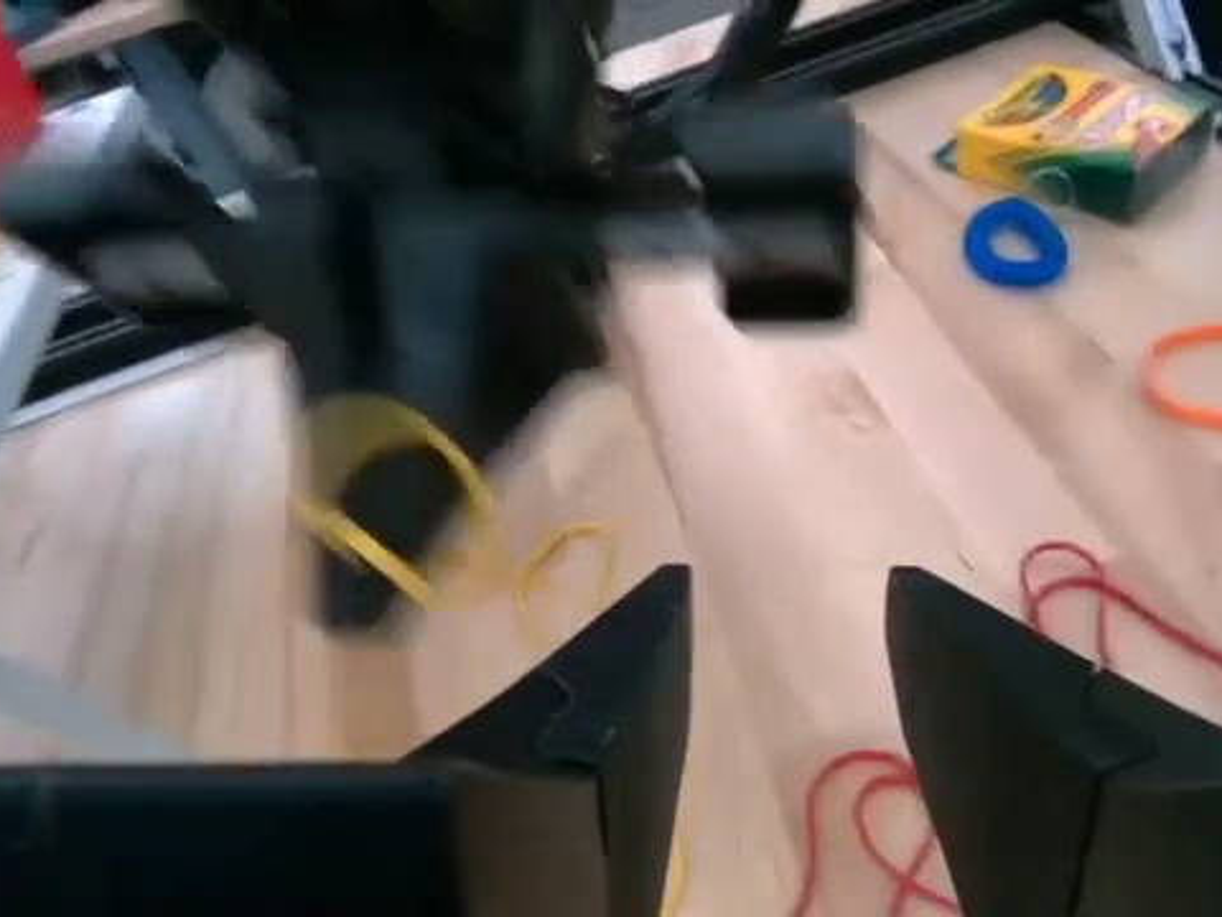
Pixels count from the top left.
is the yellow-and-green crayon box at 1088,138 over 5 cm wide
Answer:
Yes
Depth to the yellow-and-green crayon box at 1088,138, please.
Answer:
38.3 cm.
